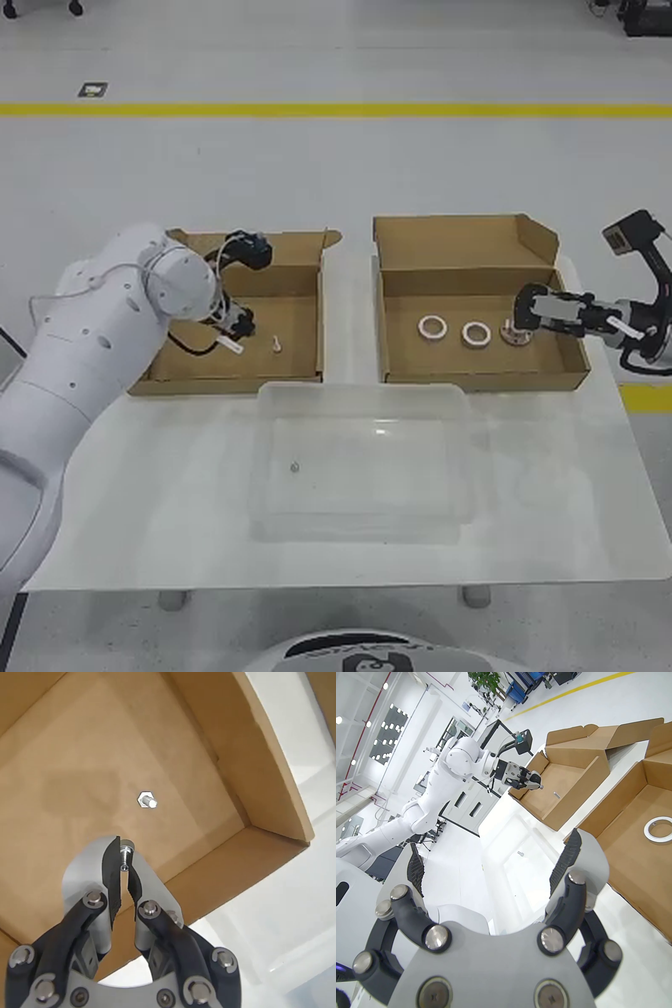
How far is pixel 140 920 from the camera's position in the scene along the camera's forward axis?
84 millimetres

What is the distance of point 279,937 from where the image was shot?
286mm

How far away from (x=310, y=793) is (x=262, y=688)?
0.111 metres

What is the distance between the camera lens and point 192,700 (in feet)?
0.554

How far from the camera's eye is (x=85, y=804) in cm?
17.9

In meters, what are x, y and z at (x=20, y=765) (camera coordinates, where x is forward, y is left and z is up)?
(0.157, 0.127, 0.066)

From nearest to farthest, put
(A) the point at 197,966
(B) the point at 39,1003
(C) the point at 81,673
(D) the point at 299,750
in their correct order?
(B) the point at 39,1003 < (A) the point at 197,966 < (C) the point at 81,673 < (D) the point at 299,750

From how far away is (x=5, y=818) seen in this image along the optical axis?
163 mm

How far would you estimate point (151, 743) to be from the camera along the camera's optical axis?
0.594 ft

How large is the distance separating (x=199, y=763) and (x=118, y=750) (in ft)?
0.241

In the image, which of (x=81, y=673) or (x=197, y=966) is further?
(x=81, y=673)

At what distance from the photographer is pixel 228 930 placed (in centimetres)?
26.2

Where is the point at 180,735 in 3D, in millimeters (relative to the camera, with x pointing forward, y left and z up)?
(185, -10, 89)

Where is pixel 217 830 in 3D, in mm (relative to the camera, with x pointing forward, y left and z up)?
(219, -49, 9)

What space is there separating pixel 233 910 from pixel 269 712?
0.668 ft

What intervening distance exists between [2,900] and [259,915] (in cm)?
29.9

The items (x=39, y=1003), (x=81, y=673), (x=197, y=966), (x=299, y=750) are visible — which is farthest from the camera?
(x=299, y=750)

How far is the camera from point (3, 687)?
0.120 meters

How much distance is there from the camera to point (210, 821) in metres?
0.214

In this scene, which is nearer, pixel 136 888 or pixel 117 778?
pixel 136 888

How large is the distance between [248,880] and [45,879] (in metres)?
0.188

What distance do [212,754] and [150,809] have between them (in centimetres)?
7.2

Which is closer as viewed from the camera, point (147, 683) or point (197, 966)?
point (197, 966)
